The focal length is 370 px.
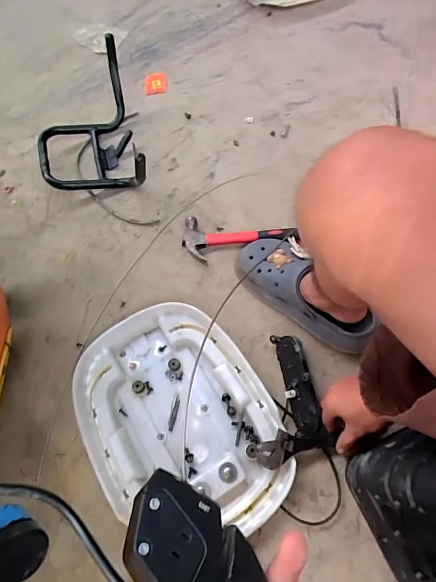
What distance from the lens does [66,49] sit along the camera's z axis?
38.15 inches

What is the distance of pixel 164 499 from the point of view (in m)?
0.16

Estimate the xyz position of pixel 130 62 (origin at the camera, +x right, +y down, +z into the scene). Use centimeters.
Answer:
(-22.5, -58.7, 94.9)

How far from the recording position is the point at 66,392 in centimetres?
63.5

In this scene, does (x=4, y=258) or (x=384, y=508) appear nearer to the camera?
(x=384, y=508)

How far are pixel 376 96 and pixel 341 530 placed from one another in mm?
884

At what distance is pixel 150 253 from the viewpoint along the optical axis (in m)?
0.73

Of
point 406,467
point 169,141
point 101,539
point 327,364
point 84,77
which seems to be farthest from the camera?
point 84,77

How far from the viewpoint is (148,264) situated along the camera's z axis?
2.347 ft

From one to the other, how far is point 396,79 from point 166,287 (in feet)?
2.45

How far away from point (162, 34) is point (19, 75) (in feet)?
1.30

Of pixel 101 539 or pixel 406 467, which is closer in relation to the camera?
pixel 406 467

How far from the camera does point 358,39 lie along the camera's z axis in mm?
956

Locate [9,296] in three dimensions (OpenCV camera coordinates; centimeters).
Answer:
(-39.4, 1.1, 70.0)

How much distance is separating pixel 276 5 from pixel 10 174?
0.82 m

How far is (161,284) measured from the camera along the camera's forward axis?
2.301 ft

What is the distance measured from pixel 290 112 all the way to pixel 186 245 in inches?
16.55

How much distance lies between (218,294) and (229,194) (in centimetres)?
23.1

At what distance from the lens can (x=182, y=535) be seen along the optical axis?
0.15 m

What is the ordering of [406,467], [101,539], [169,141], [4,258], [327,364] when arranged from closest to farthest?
[406,467] → [101,539] → [327,364] → [4,258] → [169,141]

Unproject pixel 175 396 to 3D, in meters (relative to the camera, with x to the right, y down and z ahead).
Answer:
(-0.070, 0.172, 0.605)

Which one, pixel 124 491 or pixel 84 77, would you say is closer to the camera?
pixel 124 491

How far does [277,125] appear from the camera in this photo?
84.8 cm
